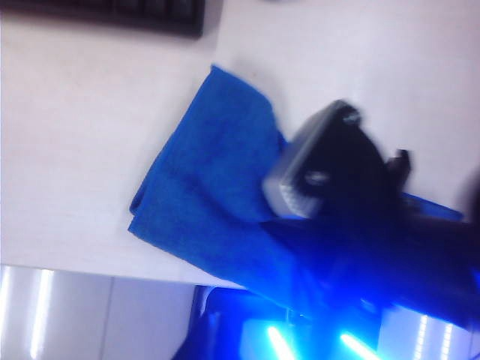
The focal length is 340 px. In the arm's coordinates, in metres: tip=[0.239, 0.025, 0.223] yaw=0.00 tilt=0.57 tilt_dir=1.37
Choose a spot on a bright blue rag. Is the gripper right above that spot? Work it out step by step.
Bright blue rag: pixel (199, 208)
Where the gripper would land: (203, 239)
Offset right in the picture ≈ -0.005 m
Offset up in the picture ≈ 0.025 m
Picture right, in the arm's axes = (cos(yaw), sin(yaw)) = (cos(0.00), sin(0.00)) = (1.000, 0.000)
Picture up, in the arm's axes = (-sin(yaw), cos(yaw)) = (0.000, 1.000)
Move = offset right * picture right + offset up * picture up = -0.005 * (1.000, 0.000) + 0.025 * (0.000, 1.000) = (-0.005, 0.025) m
Target = tip + move = (0.239, 0.025) + (-0.005, 0.025) = (0.234, 0.050) m
Distance to move = sqrt((-0.005)^2 + 0.025^2) = 0.025 m
Lined up (within 0.02 m)? 0.025 >= 0.02, so no
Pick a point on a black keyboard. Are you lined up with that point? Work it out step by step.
Black keyboard: pixel (181, 16)
Where the gripper would land: (203, 239)
Offset right in the picture ≈ -0.023 m
Offset up in the picture ≈ 0.169 m
Picture right, in the arm's axes = (cos(yaw), sin(yaw)) = (cos(0.00), sin(0.00)) = (1.000, 0.000)
Picture up, in the arm's axes = (-sin(yaw), cos(yaw)) = (0.000, 1.000)
Move = offset right * picture right + offset up * picture up = -0.023 * (1.000, 0.000) + 0.169 * (0.000, 1.000) = (-0.023, 0.169) m
Target = tip + move = (0.239, 0.025) + (-0.023, 0.169) = (0.216, 0.194) m
Distance to move = sqrt((-0.023)^2 + 0.169^2) = 0.171 m
Lined up (within 0.02 m)? 0.171 >= 0.02, so no
